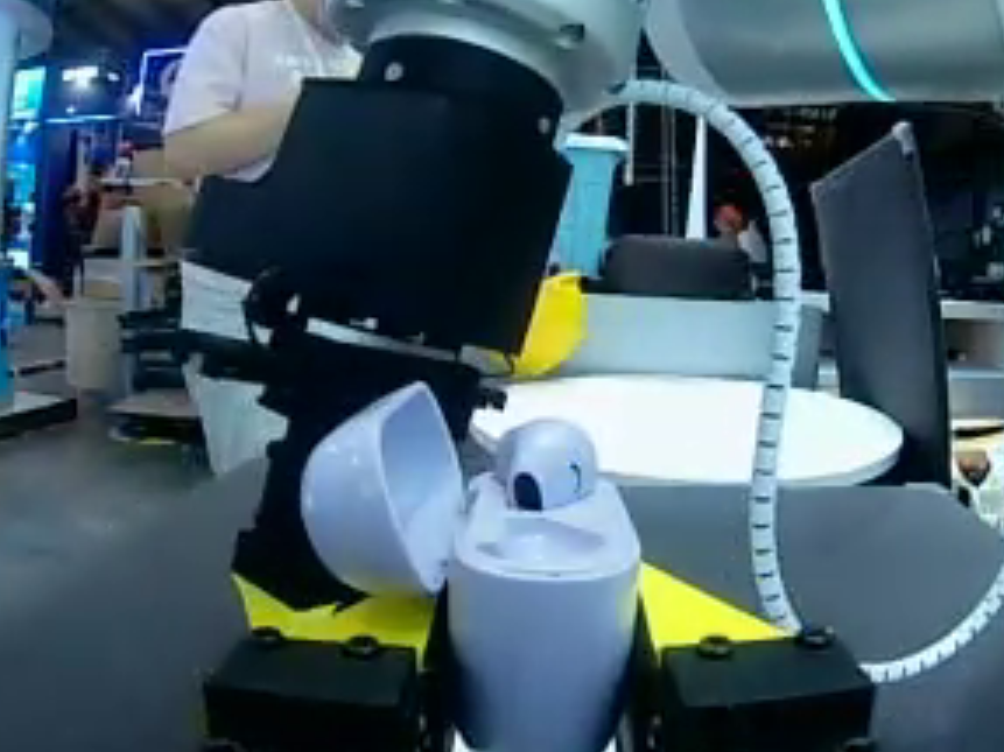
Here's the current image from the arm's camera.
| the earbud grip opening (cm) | 1.4 |
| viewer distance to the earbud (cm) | 9.9 |
